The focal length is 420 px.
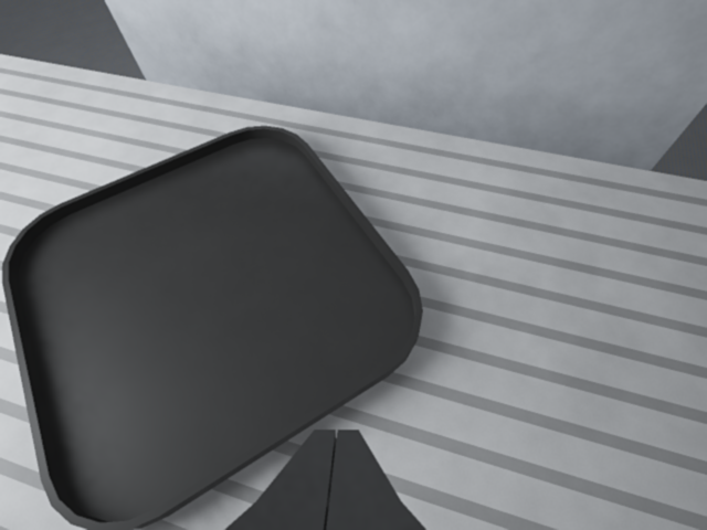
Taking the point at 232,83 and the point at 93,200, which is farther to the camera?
the point at 232,83

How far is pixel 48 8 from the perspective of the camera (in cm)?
206.5

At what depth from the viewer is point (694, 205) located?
1.217 feet

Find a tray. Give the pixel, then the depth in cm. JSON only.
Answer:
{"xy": [197, 322], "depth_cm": 32.6}

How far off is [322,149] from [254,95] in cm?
50.5

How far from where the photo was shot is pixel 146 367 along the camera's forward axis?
310mm

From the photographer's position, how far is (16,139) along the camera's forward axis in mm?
443

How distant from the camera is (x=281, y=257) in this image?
1.161 ft

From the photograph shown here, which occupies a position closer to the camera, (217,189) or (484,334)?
(484,334)

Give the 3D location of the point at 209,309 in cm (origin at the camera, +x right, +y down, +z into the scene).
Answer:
(-11.5, 3.6, 33.2)

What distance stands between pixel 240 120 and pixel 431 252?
0.832 ft

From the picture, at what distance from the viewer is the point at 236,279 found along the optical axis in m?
0.345

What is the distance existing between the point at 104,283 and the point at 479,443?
0.318m

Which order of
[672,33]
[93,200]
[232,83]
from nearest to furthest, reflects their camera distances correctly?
1. [93,200]
2. [672,33]
3. [232,83]

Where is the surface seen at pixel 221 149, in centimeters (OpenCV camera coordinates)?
(-13.3, -11.7, 42.1)

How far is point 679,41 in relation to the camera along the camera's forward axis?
0.546m

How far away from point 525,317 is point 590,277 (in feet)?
0.224

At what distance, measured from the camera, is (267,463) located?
0.908 ft
